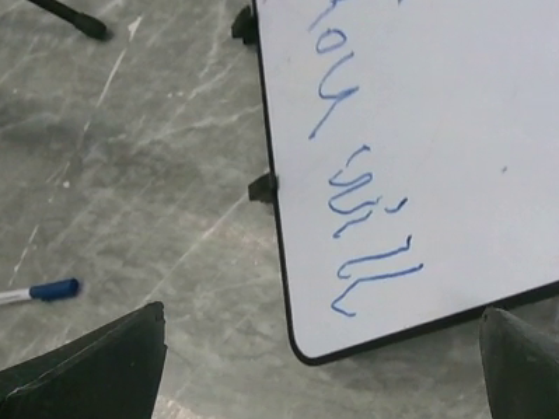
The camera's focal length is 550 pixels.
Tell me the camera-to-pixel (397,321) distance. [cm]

28.9

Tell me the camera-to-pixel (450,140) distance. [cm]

27.9

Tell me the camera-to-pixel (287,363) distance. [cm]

39.2

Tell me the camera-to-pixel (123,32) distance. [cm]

54.7

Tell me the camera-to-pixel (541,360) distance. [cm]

9.8

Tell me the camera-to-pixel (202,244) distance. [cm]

44.7

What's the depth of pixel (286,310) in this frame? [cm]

37.2

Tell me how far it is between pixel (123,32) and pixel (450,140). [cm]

37.7

